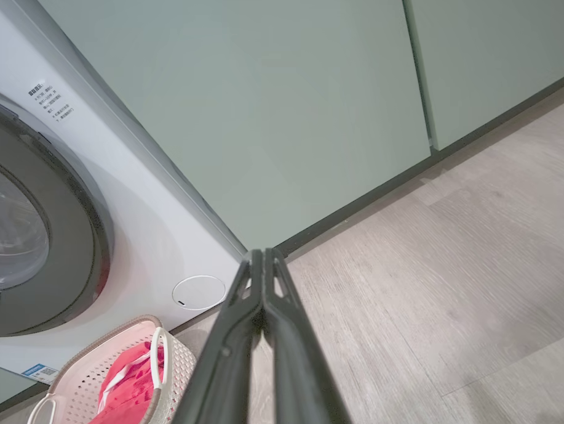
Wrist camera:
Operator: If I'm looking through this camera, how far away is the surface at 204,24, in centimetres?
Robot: About 40.5 cm.
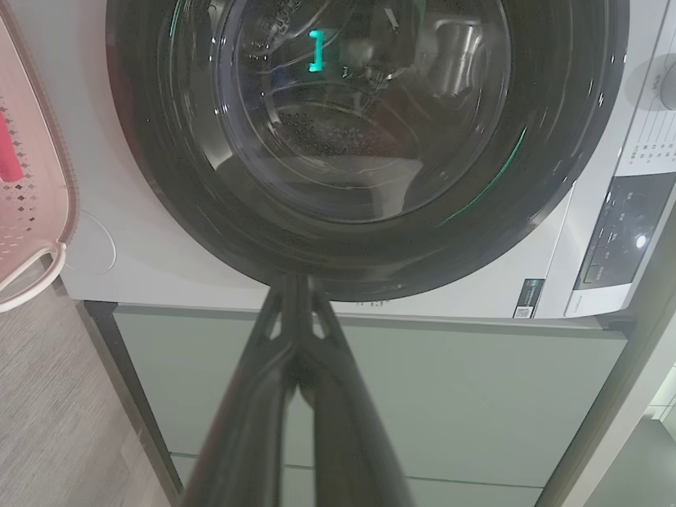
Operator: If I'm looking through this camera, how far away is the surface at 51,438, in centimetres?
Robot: About 62.0 cm.
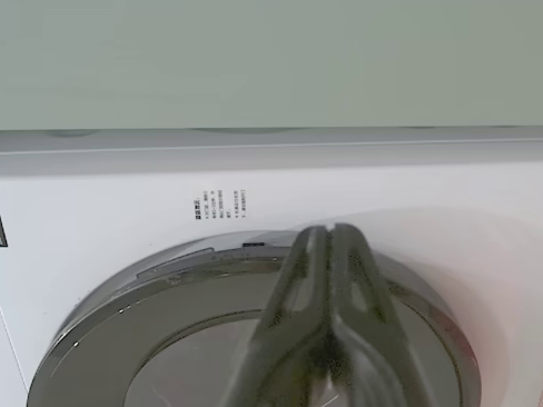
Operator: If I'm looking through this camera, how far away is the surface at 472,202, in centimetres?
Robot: About 53.4 cm.
